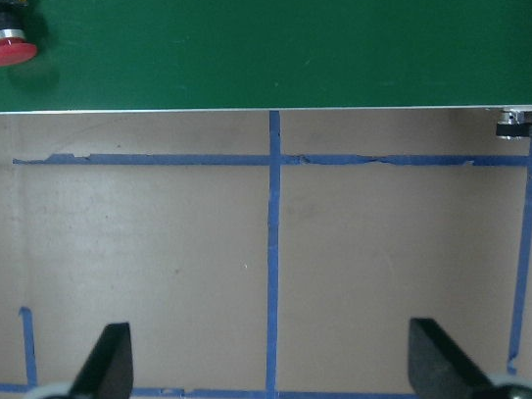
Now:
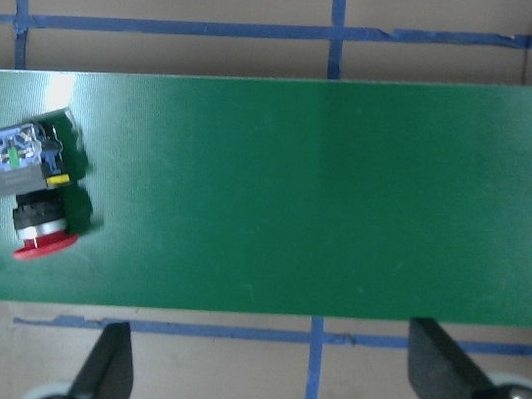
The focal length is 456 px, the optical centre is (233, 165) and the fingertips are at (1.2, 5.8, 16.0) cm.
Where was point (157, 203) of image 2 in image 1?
[101, 20]
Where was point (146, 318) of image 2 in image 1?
[128, 152]
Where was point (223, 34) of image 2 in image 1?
out of view
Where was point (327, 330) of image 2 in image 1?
[284, 152]
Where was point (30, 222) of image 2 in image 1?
out of view
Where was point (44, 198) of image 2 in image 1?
[4, 9]
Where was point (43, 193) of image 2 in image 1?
[3, 4]
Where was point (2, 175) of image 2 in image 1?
out of view
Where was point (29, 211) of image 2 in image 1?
out of view
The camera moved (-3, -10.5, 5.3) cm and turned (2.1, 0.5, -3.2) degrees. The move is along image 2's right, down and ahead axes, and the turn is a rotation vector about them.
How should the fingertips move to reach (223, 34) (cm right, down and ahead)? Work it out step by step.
Same point in image 1: out of view, so can't triangulate
Estimated depth: about 34.8 cm
Right of the camera = (x - centre x) * depth / focal length = (223 - 233) * 34.8 / 456 = -0.8 cm
Down from the camera = (y - centre y) * depth / focal length = (34 - 165) * 34.8 / 456 = -10.0 cm
From the fingertips = (right, down, depth) - fingertips = (-0.8, -10.0, 34.8) - (1.2, 5.8, 16.0) = (-2.0, -15.8, 18.8) cm
Between the fingers? no
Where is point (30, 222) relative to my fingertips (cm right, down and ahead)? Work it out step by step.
Same point in image 1: out of view, so can't triangulate
Estimated depth: about 27.7 cm
Right of the camera = (x - centre x) * depth / focal length = (30 - 233) * 27.7 / 456 = -12.3 cm
Down from the camera = (y - centre y) * depth / focal length = (222 - 165) * 27.7 / 456 = 3.5 cm
From the fingertips = (right, down, depth) - fingertips = (-12.3, 3.5, 27.7) - (1.2, 5.8, 16.0) = (-13.5, -2.3, 11.7) cm
Between the fingers? no
